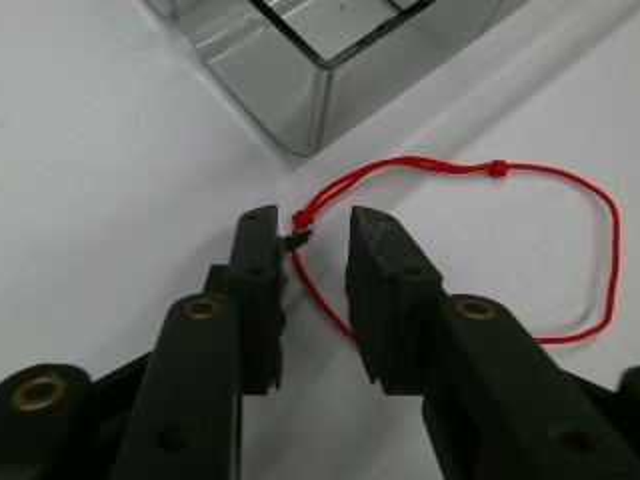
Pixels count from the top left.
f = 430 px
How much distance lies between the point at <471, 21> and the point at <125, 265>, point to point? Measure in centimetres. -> ~10.9 centimetres
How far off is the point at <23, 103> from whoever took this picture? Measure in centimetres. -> ~12.1 centimetres
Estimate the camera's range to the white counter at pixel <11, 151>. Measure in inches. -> ~4.6 inches
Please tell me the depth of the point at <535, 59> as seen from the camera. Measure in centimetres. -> ~14.1 centimetres
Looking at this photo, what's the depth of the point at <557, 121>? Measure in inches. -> ~5.3 inches
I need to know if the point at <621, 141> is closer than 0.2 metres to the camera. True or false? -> true
